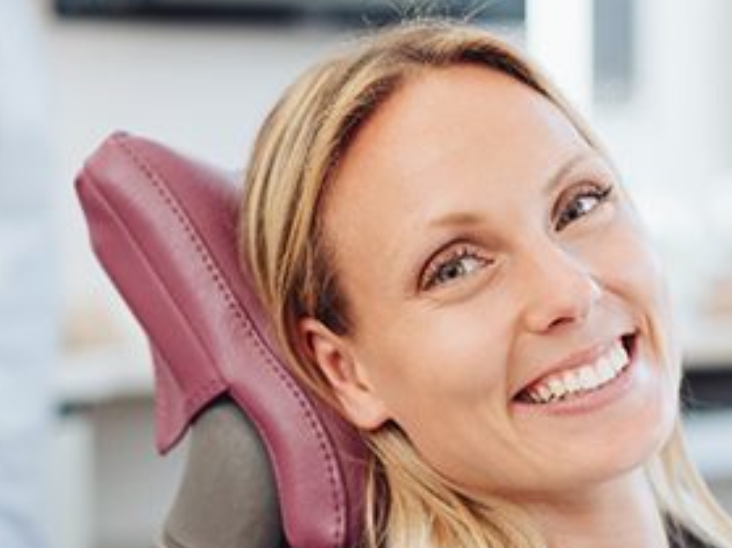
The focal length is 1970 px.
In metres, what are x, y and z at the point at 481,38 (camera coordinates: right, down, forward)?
(0.06, -0.13, 1.06)

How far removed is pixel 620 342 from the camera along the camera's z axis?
101 cm

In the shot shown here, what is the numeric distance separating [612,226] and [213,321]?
21 cm

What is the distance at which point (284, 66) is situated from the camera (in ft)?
9.32

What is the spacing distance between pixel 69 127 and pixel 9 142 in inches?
52.7

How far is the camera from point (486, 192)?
1.00m

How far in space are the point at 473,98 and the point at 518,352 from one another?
14 centimetres

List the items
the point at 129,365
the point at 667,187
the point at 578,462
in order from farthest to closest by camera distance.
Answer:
the point at 667,187
the point at 129,365
the point at 578,462

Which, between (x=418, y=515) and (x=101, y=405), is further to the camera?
(x=101, y=405)

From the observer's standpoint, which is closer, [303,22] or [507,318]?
[507,318]

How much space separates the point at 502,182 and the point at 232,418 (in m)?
0.18

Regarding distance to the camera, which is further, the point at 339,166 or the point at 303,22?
the point at 303,22

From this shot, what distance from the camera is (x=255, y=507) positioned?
3.30 feet

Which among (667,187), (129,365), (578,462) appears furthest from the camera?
(667,187)

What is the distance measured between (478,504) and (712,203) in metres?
2.19

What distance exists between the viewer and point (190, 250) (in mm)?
1028

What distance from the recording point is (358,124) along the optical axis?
40.3 inches

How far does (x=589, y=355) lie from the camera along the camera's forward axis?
988 mm

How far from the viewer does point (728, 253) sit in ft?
9.97

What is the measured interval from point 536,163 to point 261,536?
0.24 metres

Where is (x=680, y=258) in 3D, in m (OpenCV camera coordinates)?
(0.48, -0.02, 2.99)

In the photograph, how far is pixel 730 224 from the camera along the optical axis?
3112mm

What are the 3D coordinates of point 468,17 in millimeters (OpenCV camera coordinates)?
(61, -154, 1177)
